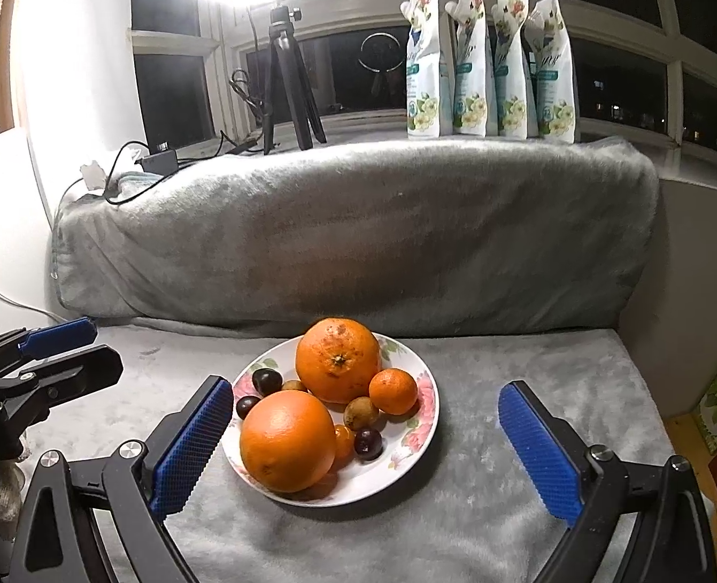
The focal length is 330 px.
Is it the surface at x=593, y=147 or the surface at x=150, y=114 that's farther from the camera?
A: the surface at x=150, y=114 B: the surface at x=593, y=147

A

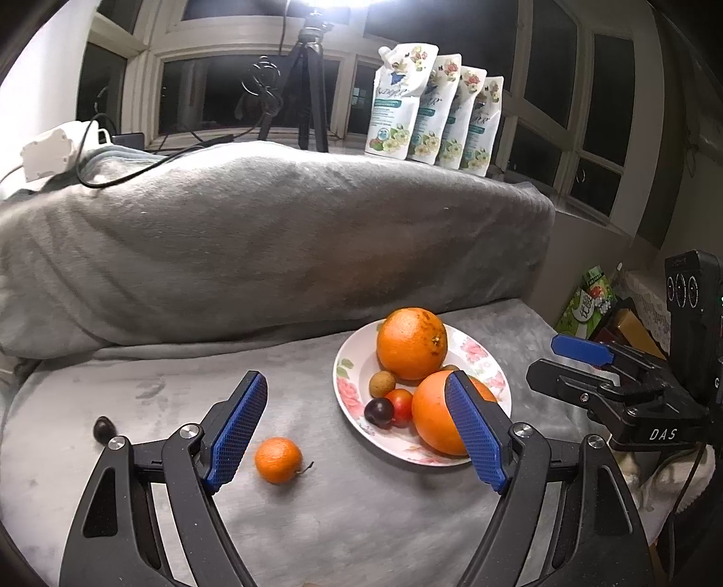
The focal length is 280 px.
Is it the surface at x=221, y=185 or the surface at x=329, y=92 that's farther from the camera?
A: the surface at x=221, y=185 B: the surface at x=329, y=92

B

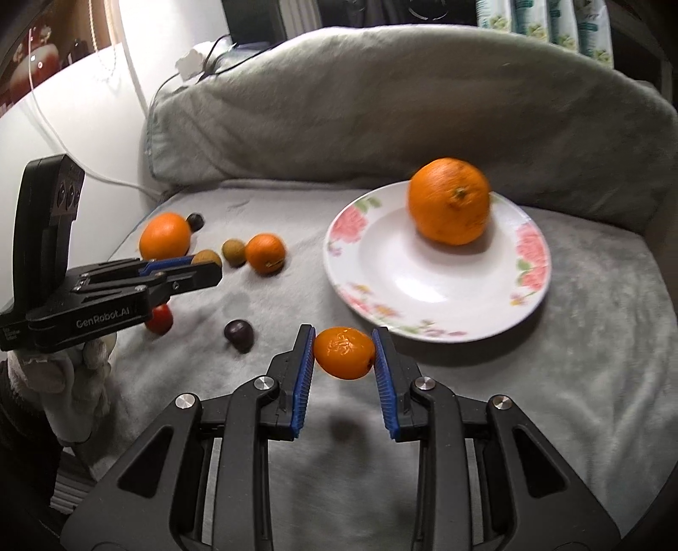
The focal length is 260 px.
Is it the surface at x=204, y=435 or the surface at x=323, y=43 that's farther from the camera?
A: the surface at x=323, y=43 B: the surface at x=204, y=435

A

